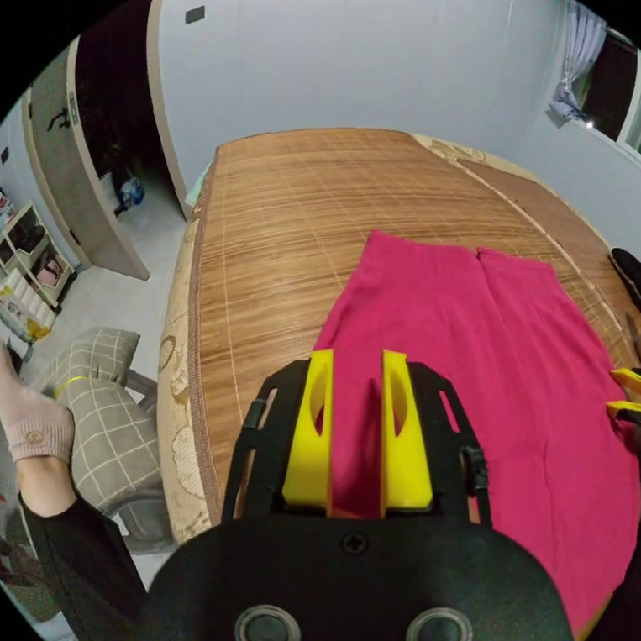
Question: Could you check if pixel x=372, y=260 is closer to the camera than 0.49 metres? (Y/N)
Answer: Y

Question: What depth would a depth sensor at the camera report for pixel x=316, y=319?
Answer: 0.343 metres

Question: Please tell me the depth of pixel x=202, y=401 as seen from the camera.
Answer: 0.272 metres

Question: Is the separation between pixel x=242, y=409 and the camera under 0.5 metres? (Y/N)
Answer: Y

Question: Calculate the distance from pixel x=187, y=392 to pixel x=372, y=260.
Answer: 0.340 metres

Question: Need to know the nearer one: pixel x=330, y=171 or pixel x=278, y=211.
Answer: pixel x=278, y=211

